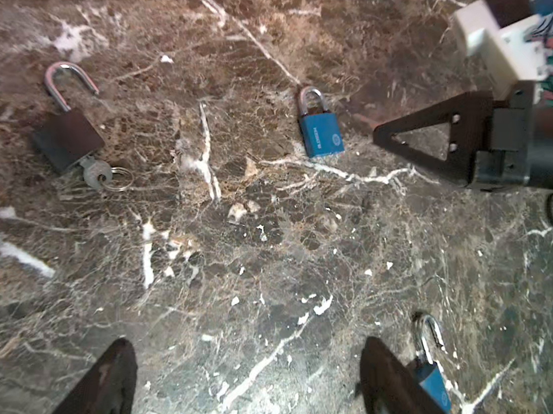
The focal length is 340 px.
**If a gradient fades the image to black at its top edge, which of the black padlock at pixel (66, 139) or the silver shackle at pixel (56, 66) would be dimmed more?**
the silver shackle

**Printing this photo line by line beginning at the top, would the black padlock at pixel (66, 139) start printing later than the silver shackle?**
yes

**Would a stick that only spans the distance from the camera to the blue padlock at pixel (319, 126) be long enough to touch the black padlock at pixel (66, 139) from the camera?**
yes

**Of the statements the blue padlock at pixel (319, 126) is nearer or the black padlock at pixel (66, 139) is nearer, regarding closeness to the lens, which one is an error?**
the blue padlock is nearer

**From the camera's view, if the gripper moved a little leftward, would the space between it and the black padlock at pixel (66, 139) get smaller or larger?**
smaller

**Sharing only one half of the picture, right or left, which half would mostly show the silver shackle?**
left

